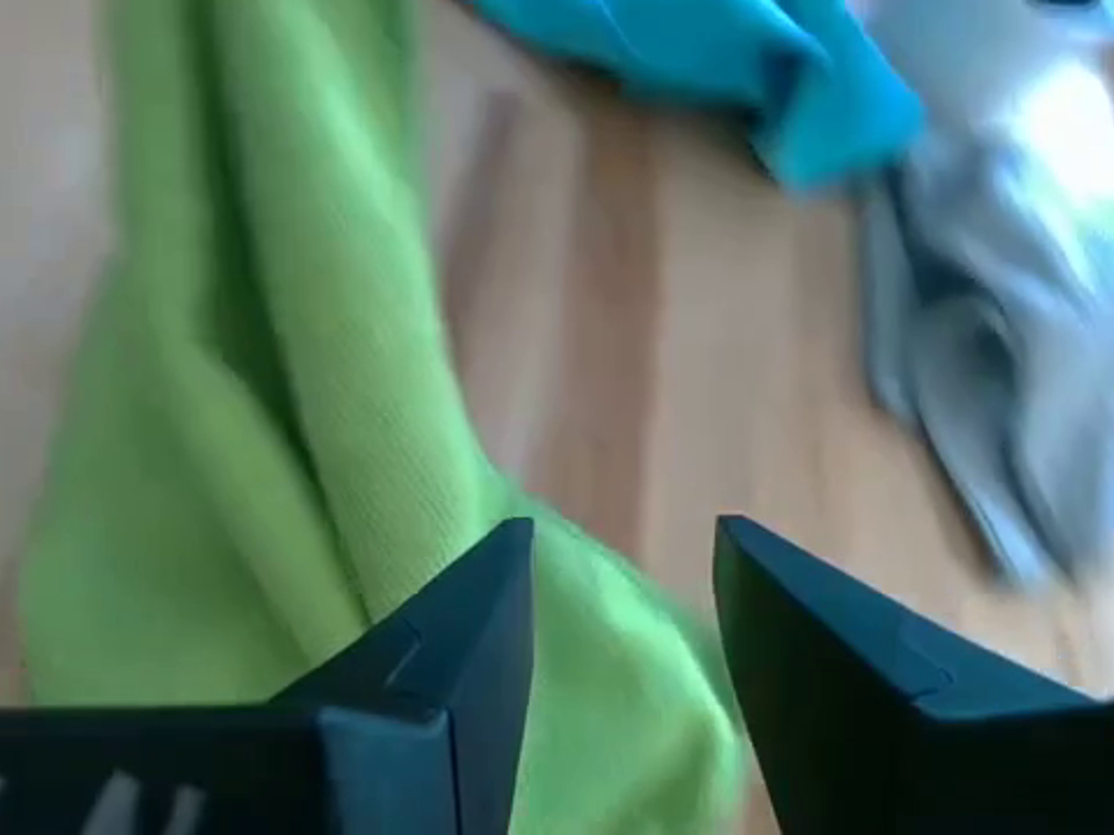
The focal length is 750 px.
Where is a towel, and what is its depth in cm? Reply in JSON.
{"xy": [1024, 277], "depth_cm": 30.0}
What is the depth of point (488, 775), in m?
0.071
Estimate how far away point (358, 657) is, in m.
0.065
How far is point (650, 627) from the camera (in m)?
0.227
